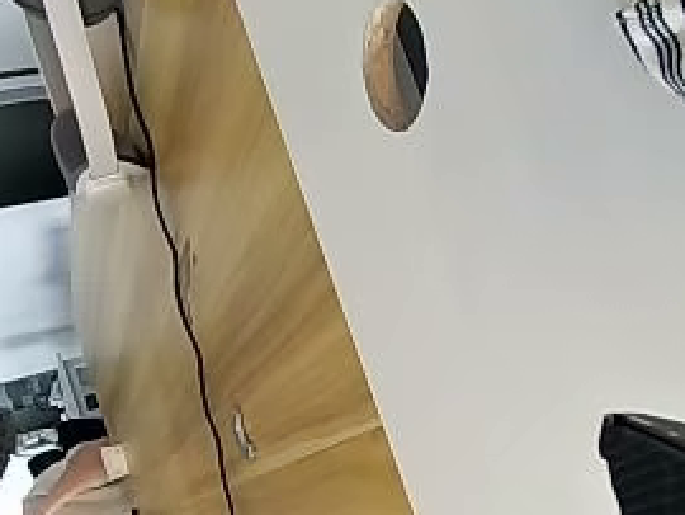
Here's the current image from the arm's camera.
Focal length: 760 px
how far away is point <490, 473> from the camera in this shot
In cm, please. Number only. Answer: 31
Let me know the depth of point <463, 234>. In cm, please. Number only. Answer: 30
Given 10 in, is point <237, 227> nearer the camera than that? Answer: No
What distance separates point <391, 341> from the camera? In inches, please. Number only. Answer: 15
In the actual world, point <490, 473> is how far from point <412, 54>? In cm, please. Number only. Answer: 17
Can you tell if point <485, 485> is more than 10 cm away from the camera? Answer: Yes
